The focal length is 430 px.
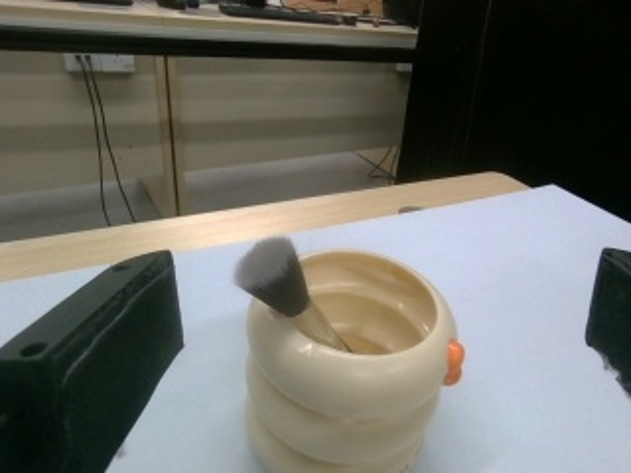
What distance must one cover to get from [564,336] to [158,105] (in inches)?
52.46

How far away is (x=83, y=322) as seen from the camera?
66mm

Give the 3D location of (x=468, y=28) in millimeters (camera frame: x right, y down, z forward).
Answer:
(480, -653, 1307)

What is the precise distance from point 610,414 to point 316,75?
1.531 meters

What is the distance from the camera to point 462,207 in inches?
20.93

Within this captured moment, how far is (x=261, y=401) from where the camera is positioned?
8.05 inches

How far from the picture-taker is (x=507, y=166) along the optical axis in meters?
1.395

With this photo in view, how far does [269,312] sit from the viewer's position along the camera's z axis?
19.2 cm

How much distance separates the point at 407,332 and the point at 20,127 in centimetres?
133.0

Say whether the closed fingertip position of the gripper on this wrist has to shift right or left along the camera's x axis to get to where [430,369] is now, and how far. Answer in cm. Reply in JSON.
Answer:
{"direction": "right", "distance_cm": 3.3}

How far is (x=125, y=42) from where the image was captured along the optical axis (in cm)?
89.6

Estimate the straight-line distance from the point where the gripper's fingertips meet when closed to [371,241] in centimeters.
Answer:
32.9

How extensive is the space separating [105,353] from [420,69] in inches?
56.65

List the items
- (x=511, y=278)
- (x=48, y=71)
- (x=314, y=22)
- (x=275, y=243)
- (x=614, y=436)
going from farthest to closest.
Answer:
(x=314, y=22), (x=48, y=71), (x=511, y=278), (x=614, y=436), (x=275, y=243)

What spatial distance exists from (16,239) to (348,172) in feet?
4.578

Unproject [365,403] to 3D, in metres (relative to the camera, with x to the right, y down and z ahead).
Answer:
(0.021, 0.068, 0.173)

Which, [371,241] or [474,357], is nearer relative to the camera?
[474,357]

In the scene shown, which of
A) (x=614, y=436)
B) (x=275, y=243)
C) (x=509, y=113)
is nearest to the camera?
(x=275, y=243)

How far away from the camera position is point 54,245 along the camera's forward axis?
16.46 inches

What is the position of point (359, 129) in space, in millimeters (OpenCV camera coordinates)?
(195, -466, 1845)

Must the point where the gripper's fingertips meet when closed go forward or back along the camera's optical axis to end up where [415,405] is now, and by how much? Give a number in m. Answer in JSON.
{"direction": "forward", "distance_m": 0.070}

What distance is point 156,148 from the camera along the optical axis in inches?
56.39

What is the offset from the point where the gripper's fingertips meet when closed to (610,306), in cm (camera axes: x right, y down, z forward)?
(4.3, 0.7, -3.0)

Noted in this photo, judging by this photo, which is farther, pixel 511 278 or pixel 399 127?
pixel 399 127

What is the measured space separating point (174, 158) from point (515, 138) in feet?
3.712

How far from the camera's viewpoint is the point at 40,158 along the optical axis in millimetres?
1265

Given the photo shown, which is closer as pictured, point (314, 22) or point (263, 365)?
point (263, 365)
